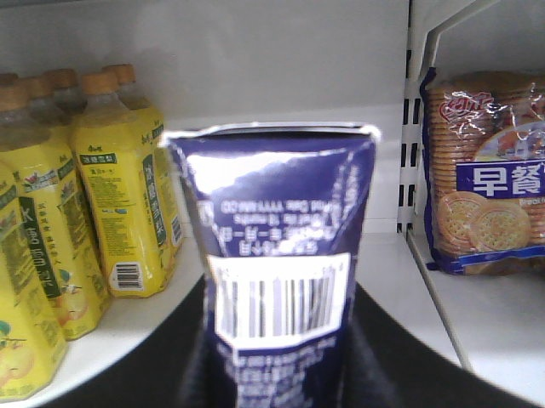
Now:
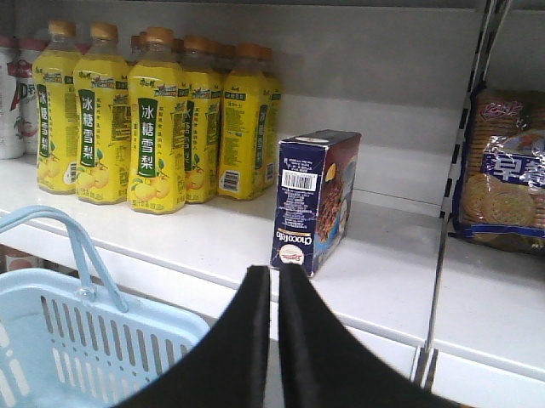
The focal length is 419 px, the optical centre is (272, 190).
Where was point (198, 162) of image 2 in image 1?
[70, 279]
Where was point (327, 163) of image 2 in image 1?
hidden
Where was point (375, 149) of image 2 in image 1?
hidden
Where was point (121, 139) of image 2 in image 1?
out of view
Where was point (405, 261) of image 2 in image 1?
hidden
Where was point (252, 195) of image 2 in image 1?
[164, 283]
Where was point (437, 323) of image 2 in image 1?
out of view
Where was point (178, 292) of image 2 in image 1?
out of view
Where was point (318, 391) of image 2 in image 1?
on the gripper
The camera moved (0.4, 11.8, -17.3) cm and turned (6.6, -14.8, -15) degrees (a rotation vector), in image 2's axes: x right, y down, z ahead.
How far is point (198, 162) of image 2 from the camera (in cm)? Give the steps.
Match in image 1: (70, 279)
Lens distortion: small
Corrected for the turn = (70, 279) rotated by (-6.6, 14.8, 15) degrees = (166, 281)
Shift in y = 281 - 162 = 119 px
Pixels from centre = 281 - 190 = 91 px
Depth = (focal length * move down - pixels from centre * move ahead) / shift = (419 * 11.8 - 91 * (-17.3)) / 119 = (4944.2 - (-1574.3)) / 119 = 6518.5 / 119 = 54.8 cm
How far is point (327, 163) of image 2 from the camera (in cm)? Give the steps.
Match in image 1: hidden, so can't triangulate
Depth ~ 36.0 cm
